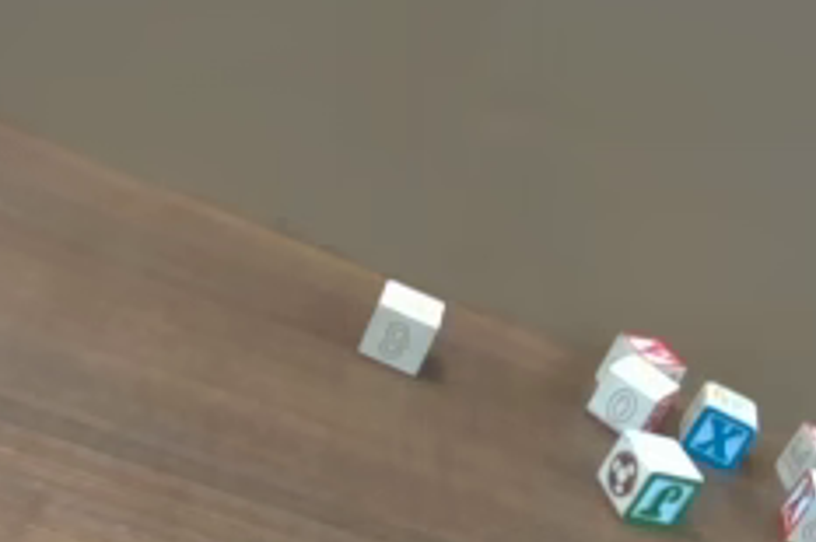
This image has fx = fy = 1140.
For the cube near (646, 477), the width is 4.1 centimetres.
